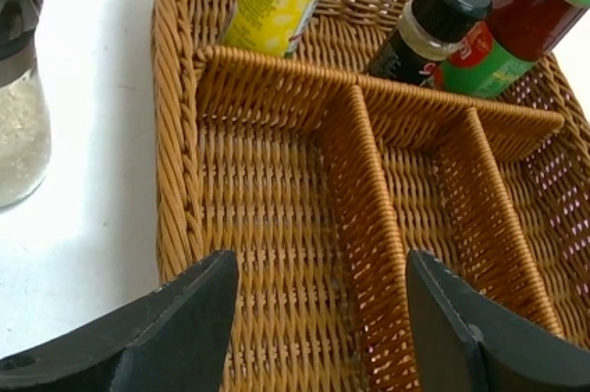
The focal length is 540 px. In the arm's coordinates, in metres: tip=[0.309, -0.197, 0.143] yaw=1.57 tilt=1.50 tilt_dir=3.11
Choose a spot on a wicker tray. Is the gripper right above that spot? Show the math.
Wicker tray: at (181, 112)
Where the gripper would land: (201, 385)
Offset right in the picture ≈ -0.039 m
Offset up in the picture ≈ 0.102 m
Picture right, in the arm's axes = (cos(yaw), sin(yaw)) = (cos(1.57), sin(1.57)) = (0.001, 1.000)
Picture up, in the arm's axes = (-sin(yaw), cos(yaw)) = (-1.000, 0.001)
Move = offset right × picture right + offset up × picture up = -0.039 × (0.001, 1.000) + 0.102 × (-1.000, 0.001) = (-0.102, -0.039) m
Target = tip + move = (0.309, -0.197) + (-0.102, -0.039) = (0.207, -0.236) m
Distance to move = √((-0.102)² + (-0.039)²) = 0.109 m
Lined up (within 0.02 m)? 0.109 ≥ 0.02, so no
